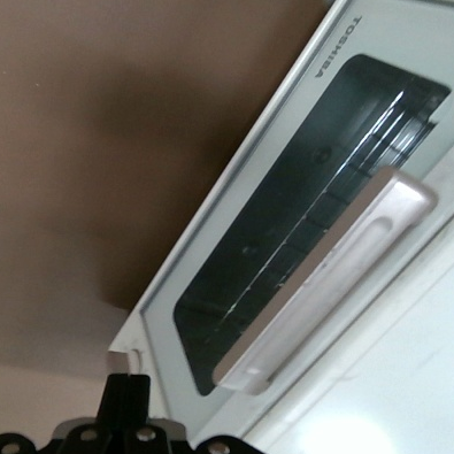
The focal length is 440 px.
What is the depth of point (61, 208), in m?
0.358
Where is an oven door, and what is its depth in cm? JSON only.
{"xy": [249, 209], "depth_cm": 32.6}
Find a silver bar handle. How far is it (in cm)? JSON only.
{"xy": [330, 286], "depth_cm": 20.3}
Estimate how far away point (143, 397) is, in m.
0.131
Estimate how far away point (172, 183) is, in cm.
37.2
